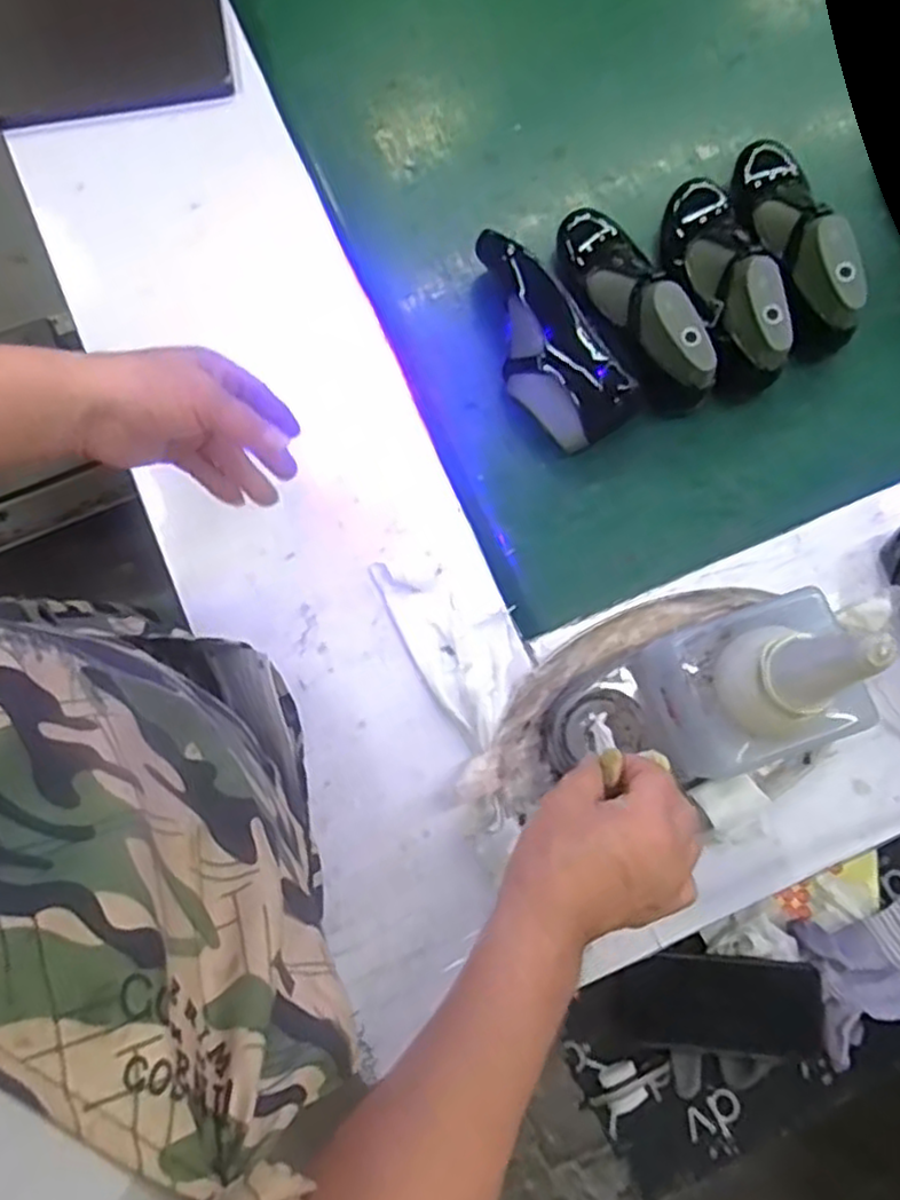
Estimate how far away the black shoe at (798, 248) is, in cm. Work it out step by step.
Opposite edges: (759, 139), (846, 344)
True span across the view ≈ 20.7 cm
Span in pixels = √((846 − 759)² + (344 − 139)²) = 223 px
Focal length ≈ 780 px
Distance = focal length × true span ÷ span in pixels = 780 × 20.7 ÷ 223 = 72.4 cm
